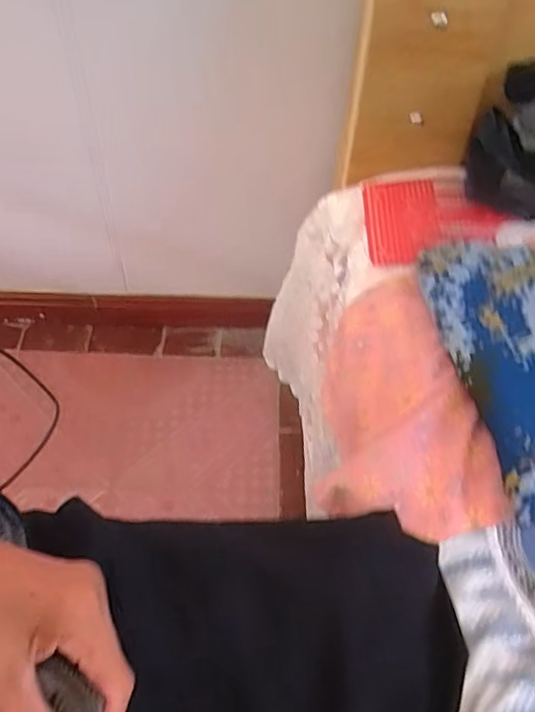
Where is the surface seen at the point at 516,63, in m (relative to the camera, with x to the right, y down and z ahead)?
(0.280, -0.328, 0.682)

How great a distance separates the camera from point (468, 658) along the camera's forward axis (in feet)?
1.674

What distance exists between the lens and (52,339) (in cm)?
127.5

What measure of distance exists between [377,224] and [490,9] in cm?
24.9

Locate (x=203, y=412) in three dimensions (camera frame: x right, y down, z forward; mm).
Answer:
(-127, 113, 1199)

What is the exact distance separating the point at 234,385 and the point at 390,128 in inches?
24.59

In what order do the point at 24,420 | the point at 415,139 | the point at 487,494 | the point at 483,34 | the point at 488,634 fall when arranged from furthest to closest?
the point at 24,420 > the point at 415,139 > the point at 483,34 > the point at 487,494 > the point at 488,634

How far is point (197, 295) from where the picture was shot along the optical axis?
4.147 feet

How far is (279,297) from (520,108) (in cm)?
46.1

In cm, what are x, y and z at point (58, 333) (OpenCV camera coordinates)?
(-44.3, -4.7, 127.9)

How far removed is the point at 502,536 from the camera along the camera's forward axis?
568 mm

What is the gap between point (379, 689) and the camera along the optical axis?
1.463ft

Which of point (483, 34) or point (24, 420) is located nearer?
point (483, 34)

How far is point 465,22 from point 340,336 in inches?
14.57

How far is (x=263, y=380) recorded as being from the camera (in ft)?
3.971

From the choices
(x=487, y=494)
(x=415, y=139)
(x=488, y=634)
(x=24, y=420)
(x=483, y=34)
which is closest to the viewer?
(x=488, y=634)

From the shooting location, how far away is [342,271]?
2.657ft

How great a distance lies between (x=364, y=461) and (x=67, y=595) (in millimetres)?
375

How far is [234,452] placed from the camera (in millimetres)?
1144

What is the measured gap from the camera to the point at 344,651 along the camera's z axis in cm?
43.9

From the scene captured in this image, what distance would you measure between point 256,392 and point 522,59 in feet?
2.388

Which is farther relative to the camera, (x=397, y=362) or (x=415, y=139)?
(x=415, y=139)

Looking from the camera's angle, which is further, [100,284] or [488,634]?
[100,284]
